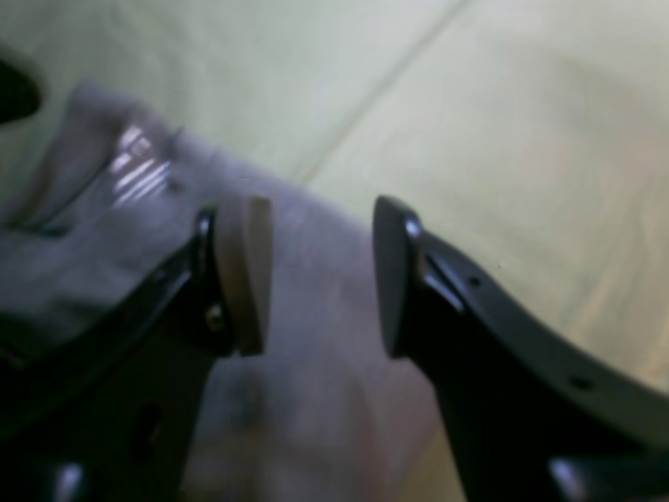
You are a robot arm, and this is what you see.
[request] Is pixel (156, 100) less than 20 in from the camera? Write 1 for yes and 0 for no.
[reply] 1
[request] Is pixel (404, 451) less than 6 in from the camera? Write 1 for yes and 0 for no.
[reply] 0
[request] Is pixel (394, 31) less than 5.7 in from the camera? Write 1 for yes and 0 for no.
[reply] 0
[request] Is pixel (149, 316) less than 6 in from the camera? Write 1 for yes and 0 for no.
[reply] 1
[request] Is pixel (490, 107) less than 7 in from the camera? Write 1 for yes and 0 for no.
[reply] 0
